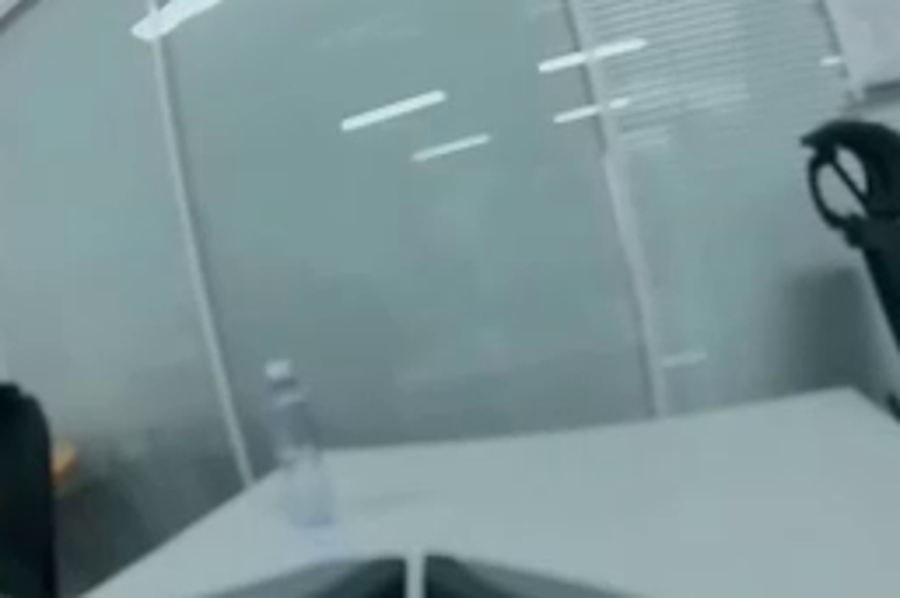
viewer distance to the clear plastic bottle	68.0 centimeters
